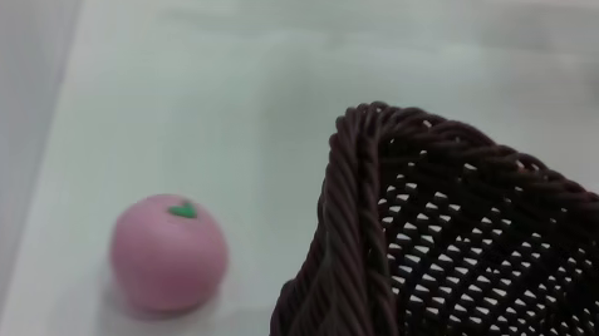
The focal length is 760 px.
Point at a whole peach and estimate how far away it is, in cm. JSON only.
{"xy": [170, 253], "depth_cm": 39.1}
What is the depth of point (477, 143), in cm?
30.1
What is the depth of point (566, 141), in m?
0.47
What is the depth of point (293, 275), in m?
0.43
